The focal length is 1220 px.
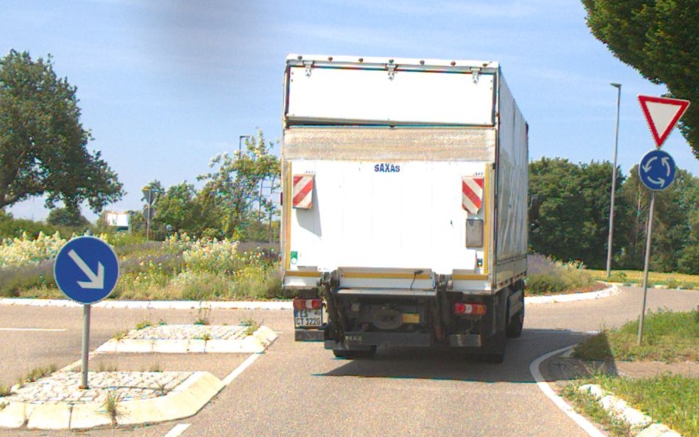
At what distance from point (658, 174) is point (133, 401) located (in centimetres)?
1023

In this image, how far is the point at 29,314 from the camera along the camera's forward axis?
2597 centimetres

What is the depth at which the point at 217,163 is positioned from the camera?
38.7 m

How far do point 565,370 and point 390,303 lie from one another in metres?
2.45

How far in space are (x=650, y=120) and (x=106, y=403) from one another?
10.5m

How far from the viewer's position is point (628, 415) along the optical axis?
423 inches

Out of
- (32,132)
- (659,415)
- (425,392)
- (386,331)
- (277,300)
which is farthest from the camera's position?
(32,132)

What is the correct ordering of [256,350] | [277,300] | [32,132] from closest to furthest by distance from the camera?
[256,350] < [277,300] < [32,132]

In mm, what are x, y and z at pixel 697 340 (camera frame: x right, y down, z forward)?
(5451, 1826, 18761)

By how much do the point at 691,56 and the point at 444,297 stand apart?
5.79 metres

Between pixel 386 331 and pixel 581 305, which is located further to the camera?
pixel 581 305

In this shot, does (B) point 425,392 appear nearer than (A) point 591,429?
No

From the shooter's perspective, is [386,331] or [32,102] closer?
[386,331]

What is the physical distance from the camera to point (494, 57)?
1391 cm

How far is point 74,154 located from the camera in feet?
258

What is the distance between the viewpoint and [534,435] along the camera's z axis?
32.6ft

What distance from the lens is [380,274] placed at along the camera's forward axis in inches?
552

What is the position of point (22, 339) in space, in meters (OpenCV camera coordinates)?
(-5.19, 1.84, 19.73)

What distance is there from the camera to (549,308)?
1140 inches

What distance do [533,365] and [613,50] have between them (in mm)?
6308

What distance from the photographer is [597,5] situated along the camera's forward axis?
66.1ft

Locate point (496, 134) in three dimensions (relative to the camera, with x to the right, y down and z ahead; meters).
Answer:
(1.67, -0.92, 13.84)

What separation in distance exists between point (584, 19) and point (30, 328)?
11181mm
